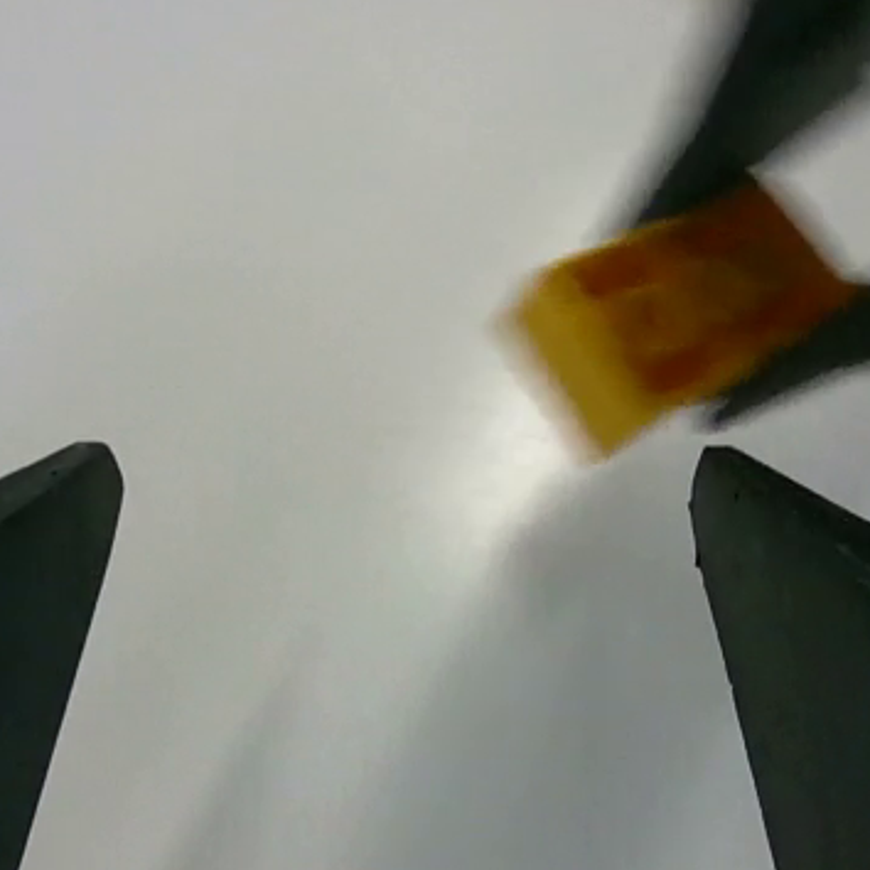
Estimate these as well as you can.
Find the true width of the yellow-orange lego at pixel (x=645, y=323). (in centimeters) Number only. 3.3
